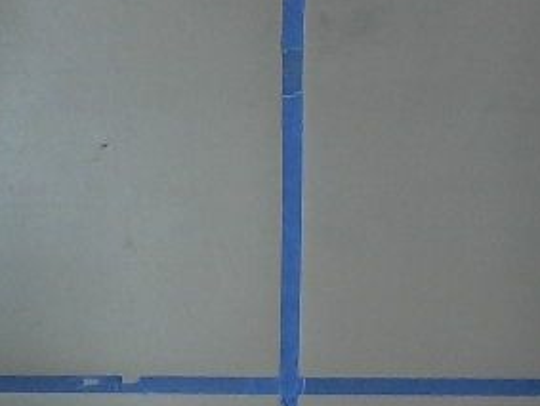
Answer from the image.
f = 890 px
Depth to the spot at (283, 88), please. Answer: 430 mm or so.
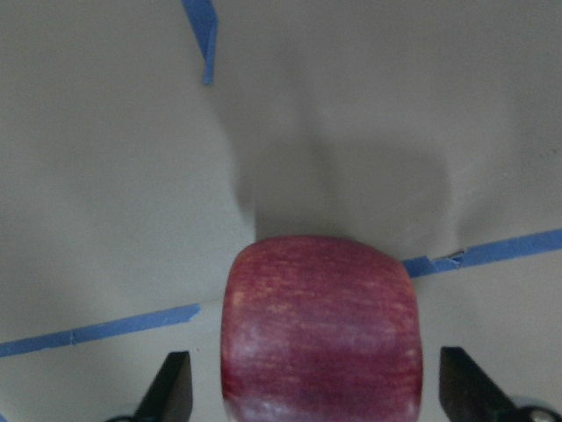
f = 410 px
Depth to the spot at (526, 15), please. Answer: 127 mm or so.
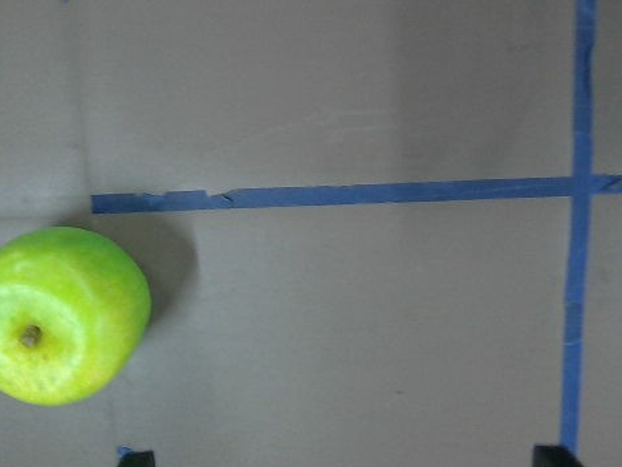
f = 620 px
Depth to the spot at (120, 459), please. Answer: 341 mm or so.
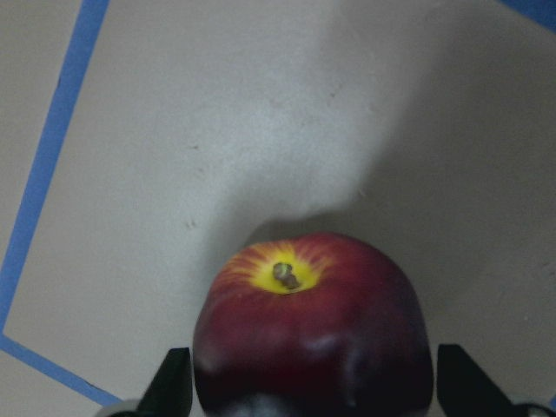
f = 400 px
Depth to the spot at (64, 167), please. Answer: 167 mm or so.
